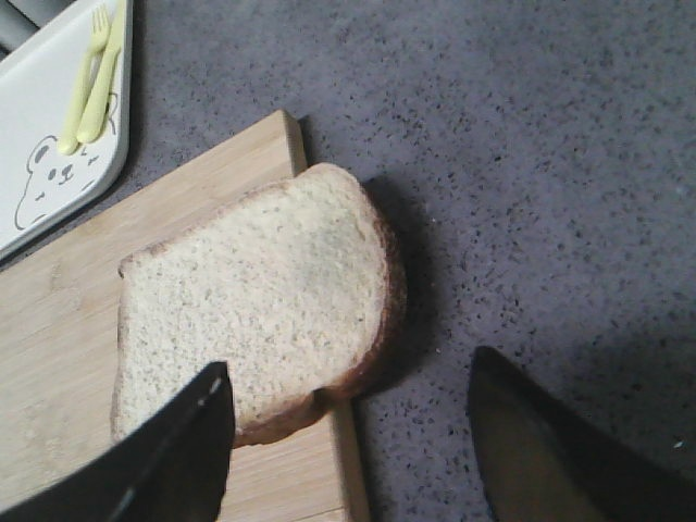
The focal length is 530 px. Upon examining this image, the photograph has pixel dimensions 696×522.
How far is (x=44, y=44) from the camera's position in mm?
532

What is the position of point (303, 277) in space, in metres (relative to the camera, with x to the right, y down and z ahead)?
(-0.016, 0.011, 0.208)

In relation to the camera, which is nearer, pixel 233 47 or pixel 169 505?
pixel 169 505

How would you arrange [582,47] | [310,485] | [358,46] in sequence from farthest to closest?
[358,46] > [582,47] > [310,485]

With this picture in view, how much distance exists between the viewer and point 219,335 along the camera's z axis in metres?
0.219

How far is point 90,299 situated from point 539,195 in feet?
0.790

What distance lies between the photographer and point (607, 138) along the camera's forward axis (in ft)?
0.674

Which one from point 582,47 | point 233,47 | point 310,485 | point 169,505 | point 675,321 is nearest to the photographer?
point 169,505

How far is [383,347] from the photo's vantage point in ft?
0.600

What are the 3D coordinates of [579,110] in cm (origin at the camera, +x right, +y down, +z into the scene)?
(9.4, -5.5, 21.6)

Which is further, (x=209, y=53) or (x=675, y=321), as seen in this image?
(x=209, y=53)

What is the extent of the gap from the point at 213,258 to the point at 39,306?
0.153m

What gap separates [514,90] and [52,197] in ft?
1.094

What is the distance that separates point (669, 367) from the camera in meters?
0.165

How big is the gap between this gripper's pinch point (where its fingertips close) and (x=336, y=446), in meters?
0.084

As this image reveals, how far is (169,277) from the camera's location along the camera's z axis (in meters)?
0.249

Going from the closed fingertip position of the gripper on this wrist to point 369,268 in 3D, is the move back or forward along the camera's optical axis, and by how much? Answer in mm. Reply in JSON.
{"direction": "forward", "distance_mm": 79}

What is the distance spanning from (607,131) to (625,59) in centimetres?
3.4

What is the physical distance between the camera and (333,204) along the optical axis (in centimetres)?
21.6

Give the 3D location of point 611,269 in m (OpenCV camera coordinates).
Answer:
(0.092, 0.007, 0.185)

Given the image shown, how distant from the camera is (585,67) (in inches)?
8.79

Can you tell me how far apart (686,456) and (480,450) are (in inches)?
3.38

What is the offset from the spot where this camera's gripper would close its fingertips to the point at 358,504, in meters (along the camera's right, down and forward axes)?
(0.002, 0.056, 0.069)

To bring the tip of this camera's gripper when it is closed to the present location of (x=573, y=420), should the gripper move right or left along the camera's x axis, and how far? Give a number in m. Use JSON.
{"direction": "right", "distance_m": 0.032}

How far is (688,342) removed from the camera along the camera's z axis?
6.50 inches

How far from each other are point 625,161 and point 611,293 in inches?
2.02
